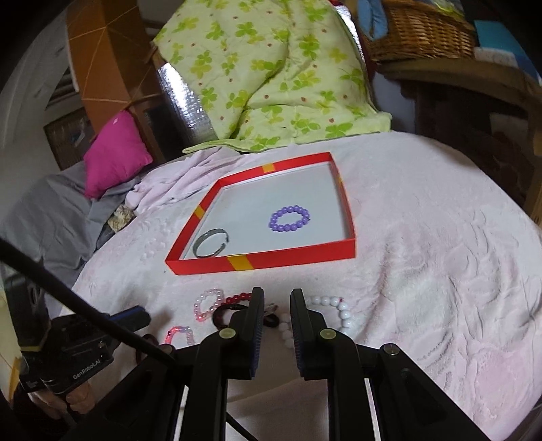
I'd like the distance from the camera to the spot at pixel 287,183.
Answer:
391 millimeters.
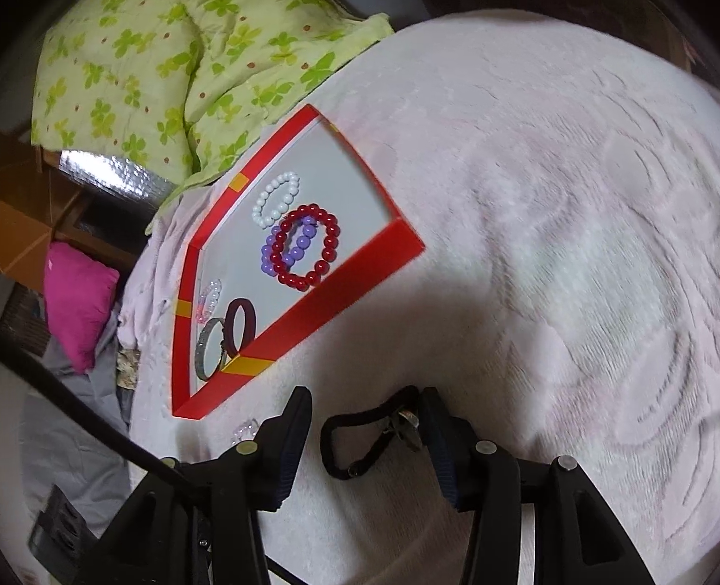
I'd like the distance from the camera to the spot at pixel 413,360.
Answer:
129 millimeters.
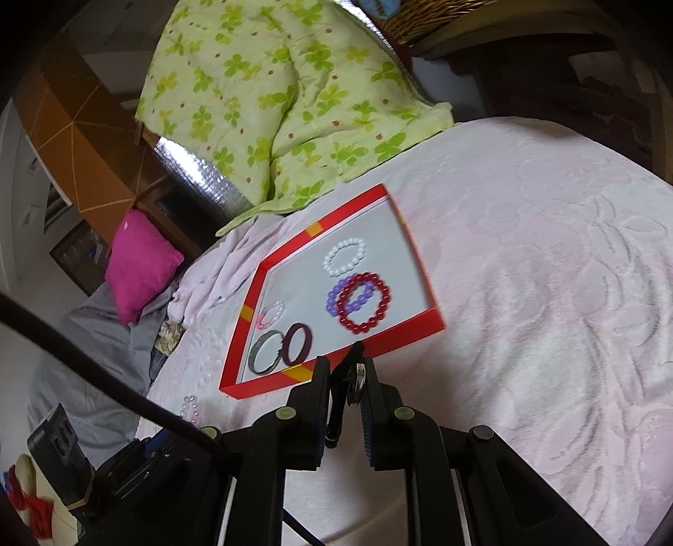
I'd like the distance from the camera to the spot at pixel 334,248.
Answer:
359 millimeters.
